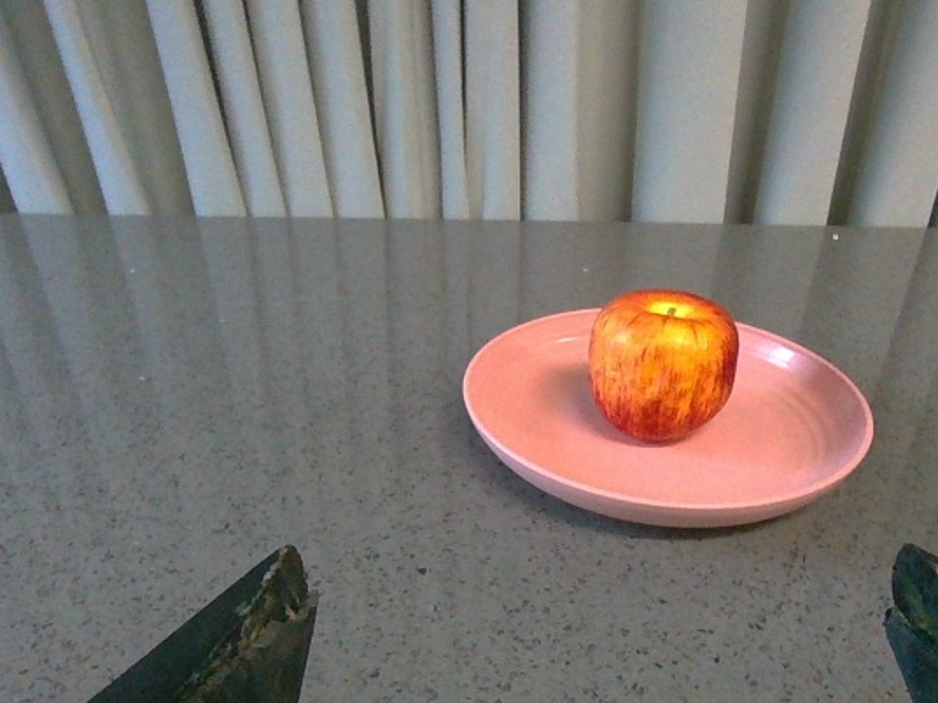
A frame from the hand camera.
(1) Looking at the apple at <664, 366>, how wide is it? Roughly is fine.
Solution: 7 centimeters
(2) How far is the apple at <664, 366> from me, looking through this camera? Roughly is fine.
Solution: 30 centimeters
